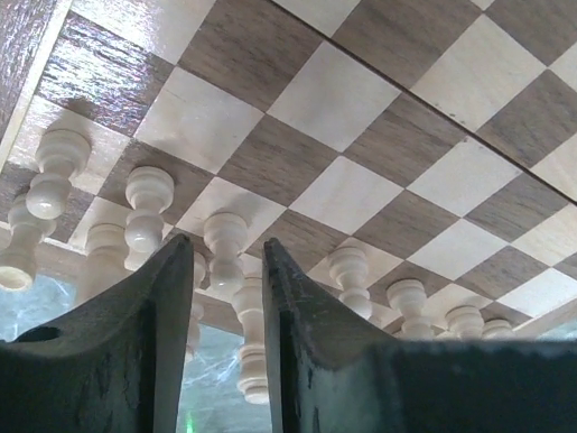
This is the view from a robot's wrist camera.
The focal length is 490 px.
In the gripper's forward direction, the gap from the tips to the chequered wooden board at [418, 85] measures 3.4 cm.
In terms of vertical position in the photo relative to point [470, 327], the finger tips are further up.
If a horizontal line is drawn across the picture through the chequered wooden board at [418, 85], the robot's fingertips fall below it.
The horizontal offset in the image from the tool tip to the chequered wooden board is 5.7 cm to the right.
